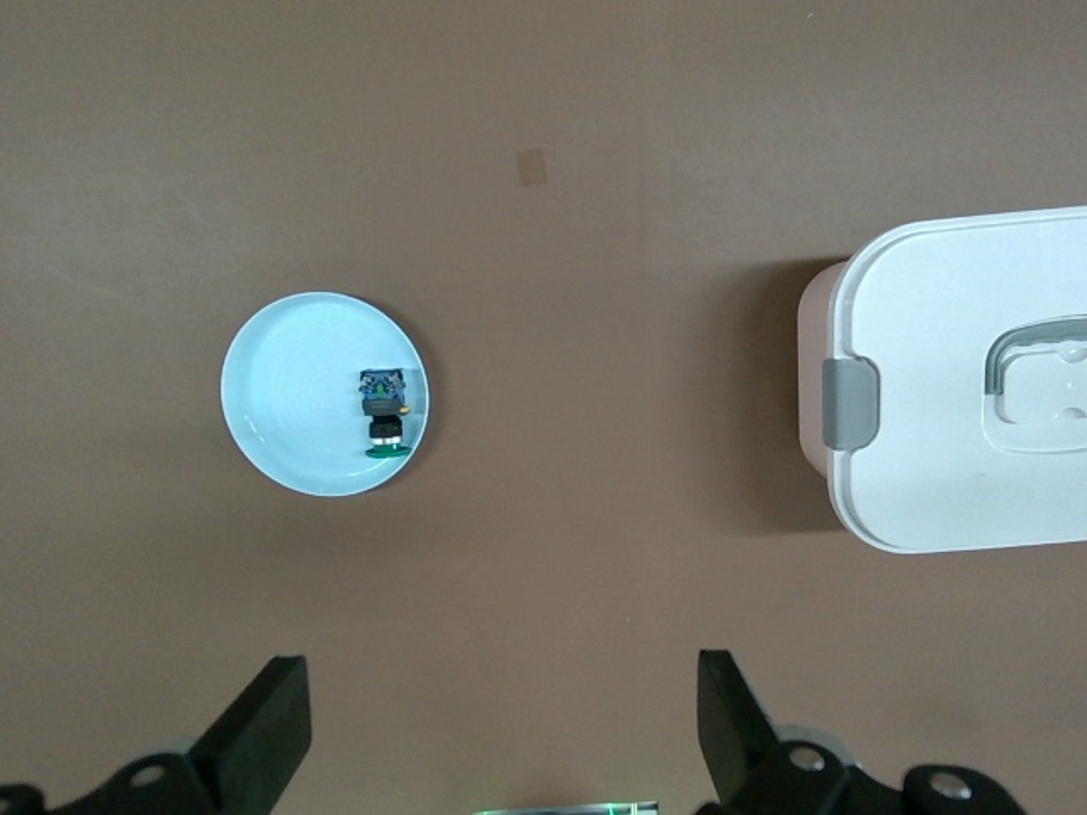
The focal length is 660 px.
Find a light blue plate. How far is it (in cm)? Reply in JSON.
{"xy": [292, 399], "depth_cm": 60.2}
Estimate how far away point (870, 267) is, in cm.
43.7
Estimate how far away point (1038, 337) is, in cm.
44.4
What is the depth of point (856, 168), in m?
0.571
